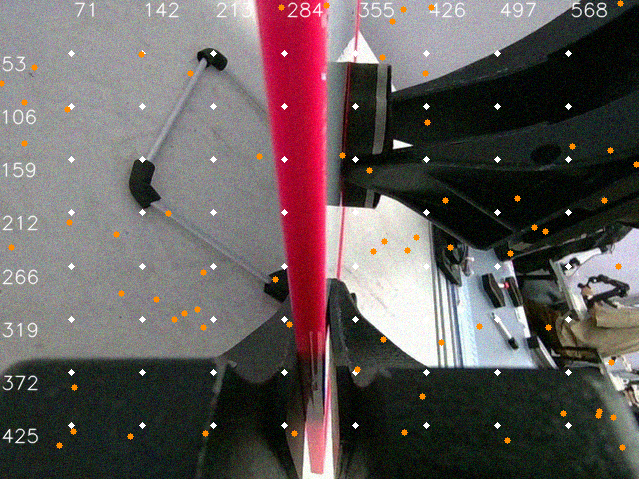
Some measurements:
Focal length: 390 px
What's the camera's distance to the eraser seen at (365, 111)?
Approximately 0.156 metres
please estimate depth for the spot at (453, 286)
Approximately 0.561 metres
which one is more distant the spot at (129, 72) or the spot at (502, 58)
The spot at (129, 72)
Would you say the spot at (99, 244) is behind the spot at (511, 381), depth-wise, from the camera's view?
Yes
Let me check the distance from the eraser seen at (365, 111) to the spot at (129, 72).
Approximately 0.144 metres
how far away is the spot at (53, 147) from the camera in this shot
Approximately 0.172 metres
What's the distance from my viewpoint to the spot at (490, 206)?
Approximately 0.166 metres
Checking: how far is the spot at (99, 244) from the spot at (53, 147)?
Approximately 0.047 metres
